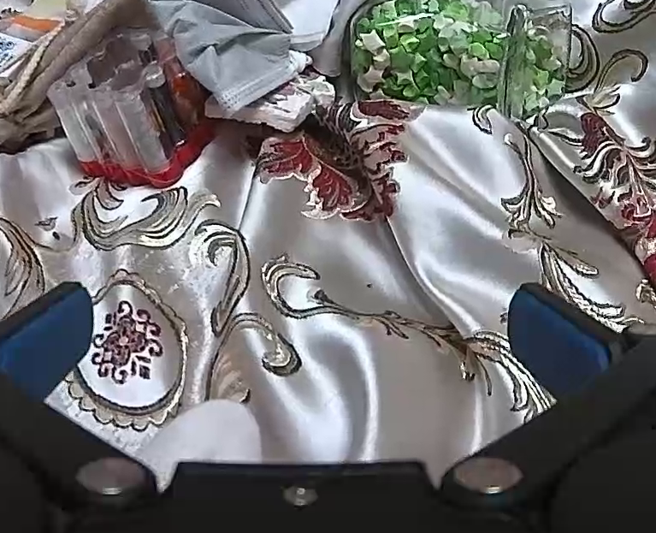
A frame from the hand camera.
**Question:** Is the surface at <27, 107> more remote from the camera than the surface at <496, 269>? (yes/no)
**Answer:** yes

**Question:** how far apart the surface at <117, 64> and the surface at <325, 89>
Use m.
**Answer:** ~0.130 m

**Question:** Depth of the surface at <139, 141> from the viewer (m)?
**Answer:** ~0.333 m

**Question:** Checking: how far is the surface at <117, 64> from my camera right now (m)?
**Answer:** ~0.364 m

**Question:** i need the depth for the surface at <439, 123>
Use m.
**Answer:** ~0.325 m

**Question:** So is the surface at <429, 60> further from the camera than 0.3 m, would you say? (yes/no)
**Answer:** yes

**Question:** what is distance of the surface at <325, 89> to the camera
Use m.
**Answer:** ~0.372 m

